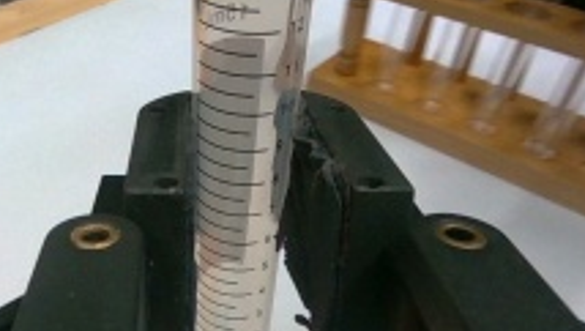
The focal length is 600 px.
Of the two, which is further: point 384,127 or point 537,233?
point 384,127

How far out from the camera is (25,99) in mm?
351

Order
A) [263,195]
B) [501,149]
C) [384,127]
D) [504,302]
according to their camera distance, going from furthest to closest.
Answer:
1. [384,127]
2. [501,149]
3. [263,195]
4. [504,302]

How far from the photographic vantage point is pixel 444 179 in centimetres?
33.7

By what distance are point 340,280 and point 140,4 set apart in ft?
1.422

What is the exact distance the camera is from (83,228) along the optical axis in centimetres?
6.9

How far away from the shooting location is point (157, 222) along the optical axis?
0.074 metres

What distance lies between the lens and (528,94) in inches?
16.10

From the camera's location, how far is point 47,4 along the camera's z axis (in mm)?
496

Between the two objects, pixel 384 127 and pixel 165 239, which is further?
pixel 384 127

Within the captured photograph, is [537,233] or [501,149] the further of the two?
[501,149]

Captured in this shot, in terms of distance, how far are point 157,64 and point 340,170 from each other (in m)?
0.340

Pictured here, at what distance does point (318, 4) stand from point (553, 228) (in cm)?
26.0

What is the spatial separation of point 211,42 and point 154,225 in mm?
24

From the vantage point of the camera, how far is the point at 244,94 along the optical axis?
7.4 cm

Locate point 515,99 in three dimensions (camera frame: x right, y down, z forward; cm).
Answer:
(12.9, -4.0, 37.9)

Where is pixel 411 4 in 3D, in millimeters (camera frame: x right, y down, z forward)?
(60, -84, 319)

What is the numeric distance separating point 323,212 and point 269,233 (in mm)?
13

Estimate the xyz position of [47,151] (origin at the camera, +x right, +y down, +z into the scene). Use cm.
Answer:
(-13.7, -0.7, 31.6)

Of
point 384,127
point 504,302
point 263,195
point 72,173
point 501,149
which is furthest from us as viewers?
point 384,127

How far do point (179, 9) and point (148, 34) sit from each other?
46 millimetres

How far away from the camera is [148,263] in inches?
3.01

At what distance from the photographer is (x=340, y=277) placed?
0.081 metres
